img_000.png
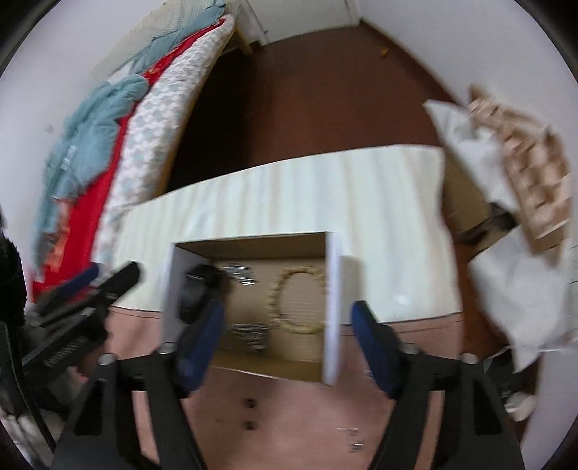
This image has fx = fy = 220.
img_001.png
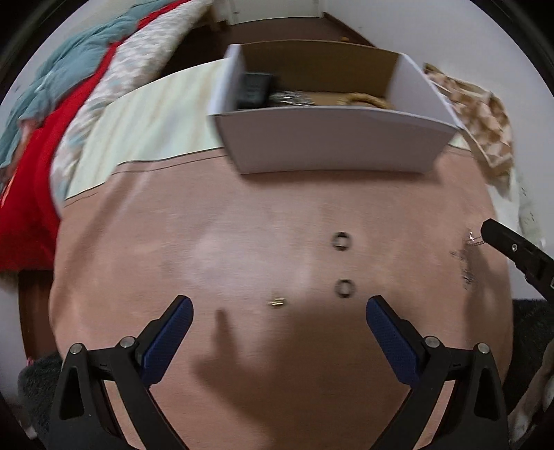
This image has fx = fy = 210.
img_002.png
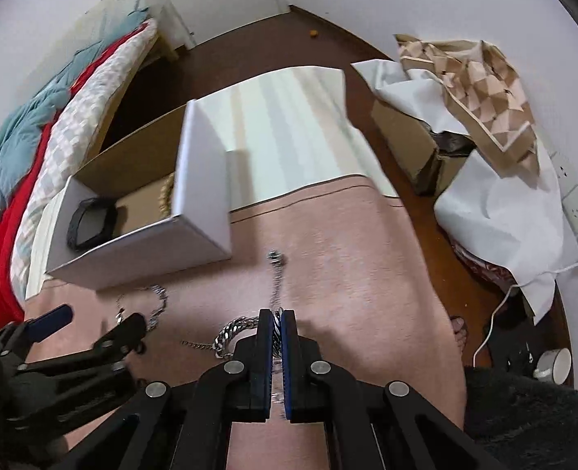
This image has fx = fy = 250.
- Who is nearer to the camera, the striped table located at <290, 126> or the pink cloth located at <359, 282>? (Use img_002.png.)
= pink cloth
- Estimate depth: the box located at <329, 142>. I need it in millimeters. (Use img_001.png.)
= 134
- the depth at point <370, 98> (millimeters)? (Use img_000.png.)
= 845
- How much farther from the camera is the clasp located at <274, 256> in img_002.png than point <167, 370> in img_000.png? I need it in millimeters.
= 116
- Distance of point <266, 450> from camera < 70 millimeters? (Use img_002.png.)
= No.
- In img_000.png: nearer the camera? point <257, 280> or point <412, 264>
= point <412, 264>
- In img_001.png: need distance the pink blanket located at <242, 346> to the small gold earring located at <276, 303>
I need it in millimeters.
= 41
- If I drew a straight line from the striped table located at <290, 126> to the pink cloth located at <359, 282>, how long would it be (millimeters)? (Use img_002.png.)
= 164
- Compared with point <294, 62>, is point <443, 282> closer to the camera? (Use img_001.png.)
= Yes.
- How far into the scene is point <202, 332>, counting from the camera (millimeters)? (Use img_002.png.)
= 170
